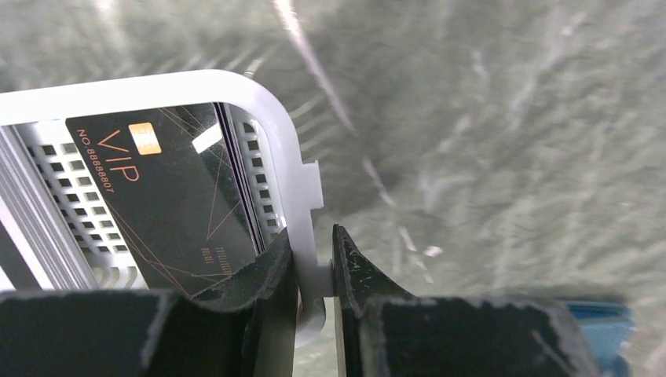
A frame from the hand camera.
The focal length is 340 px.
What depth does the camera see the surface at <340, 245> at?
approx. 11.2 centimeters
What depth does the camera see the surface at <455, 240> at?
approx. 16.6 centimeters
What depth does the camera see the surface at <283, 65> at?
approx. 12.7 centimeters
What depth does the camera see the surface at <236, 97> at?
approx. 9.1 centimeters
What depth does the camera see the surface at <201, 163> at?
approx. 12.4 centimeters
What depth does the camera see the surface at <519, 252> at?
approx. 16.8 centimeters
